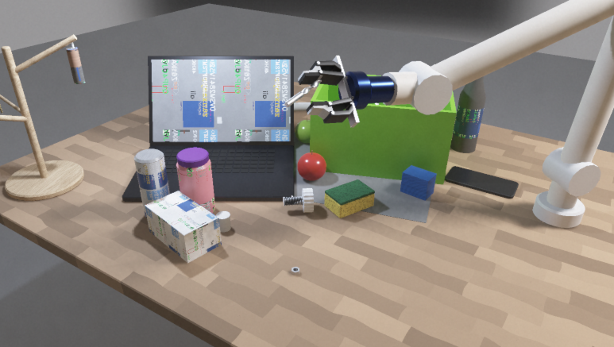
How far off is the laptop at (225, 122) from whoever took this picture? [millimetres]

1196 mm

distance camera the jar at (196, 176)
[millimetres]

895 mm

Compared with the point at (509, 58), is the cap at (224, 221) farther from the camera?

Yes

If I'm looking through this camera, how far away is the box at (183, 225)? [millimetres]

827 mm

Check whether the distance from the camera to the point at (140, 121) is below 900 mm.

No

